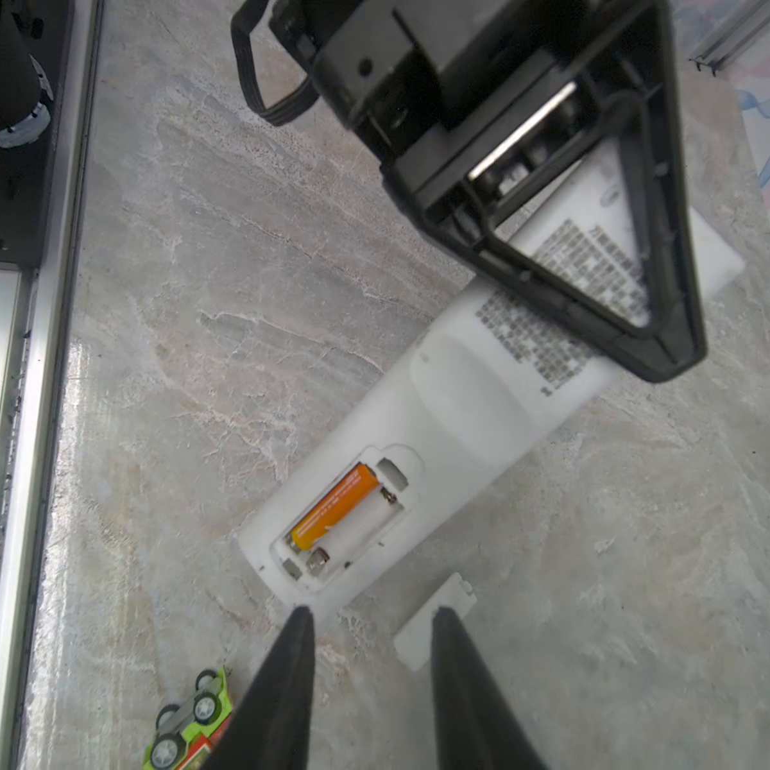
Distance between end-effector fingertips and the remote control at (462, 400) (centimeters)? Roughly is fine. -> ~7 cm
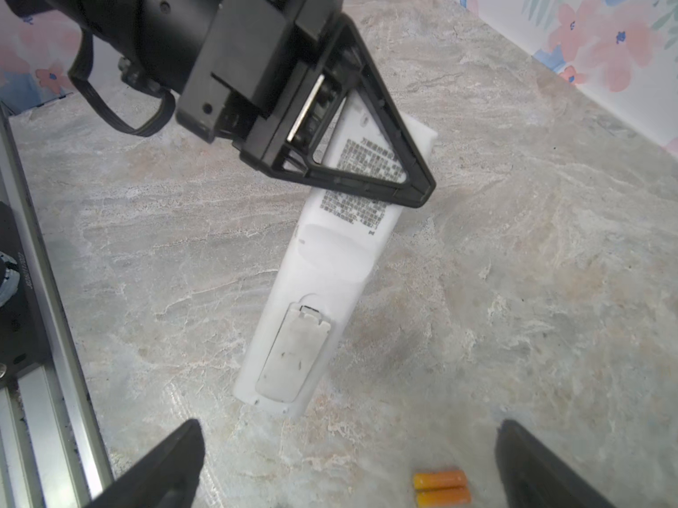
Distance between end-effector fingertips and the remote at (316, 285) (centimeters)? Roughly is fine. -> ~8 cm
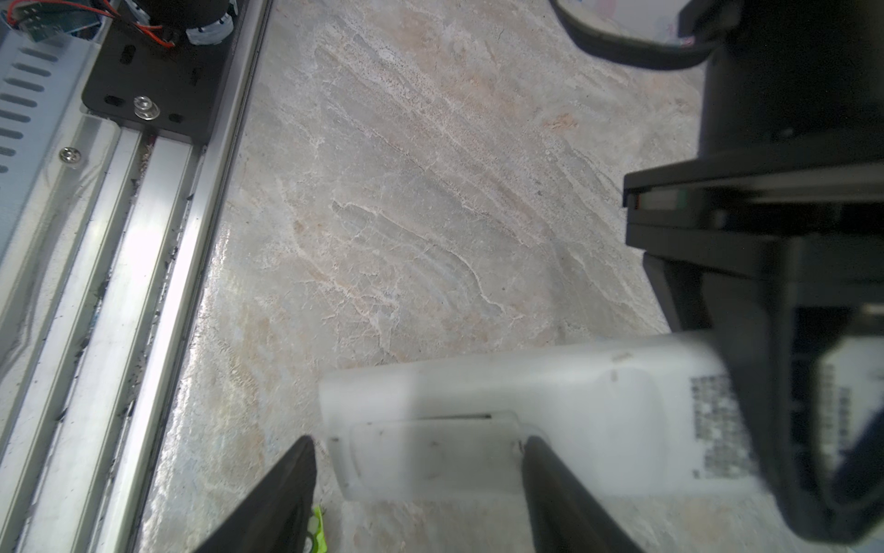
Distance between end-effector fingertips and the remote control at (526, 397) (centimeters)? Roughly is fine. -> ~4 cm
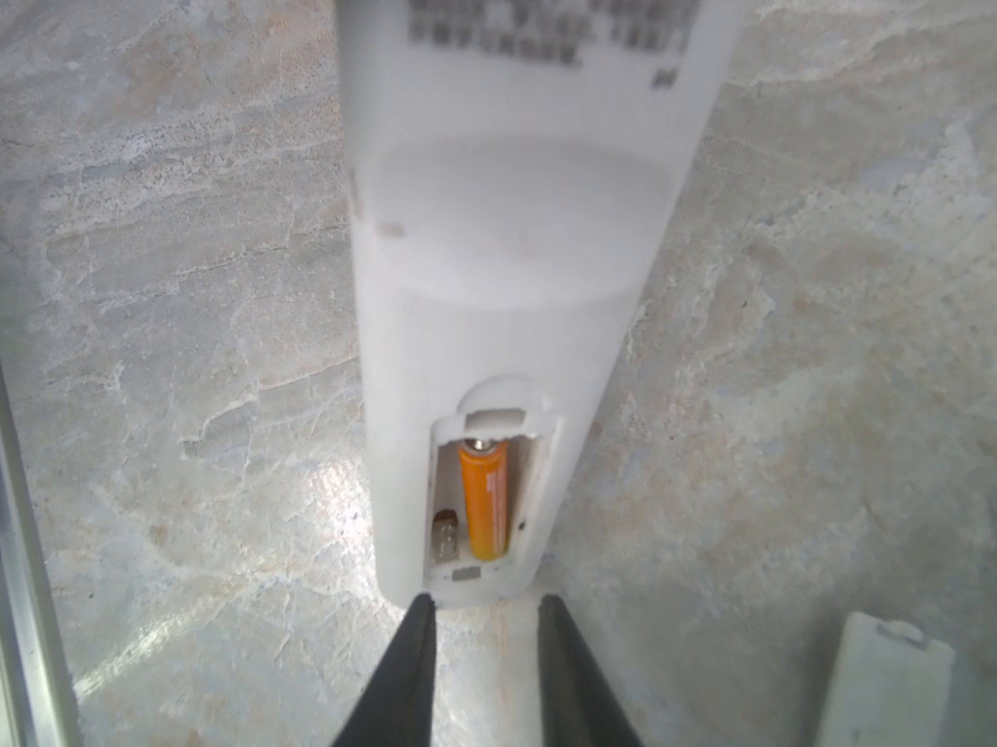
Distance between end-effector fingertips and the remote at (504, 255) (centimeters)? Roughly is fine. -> ~7 cm
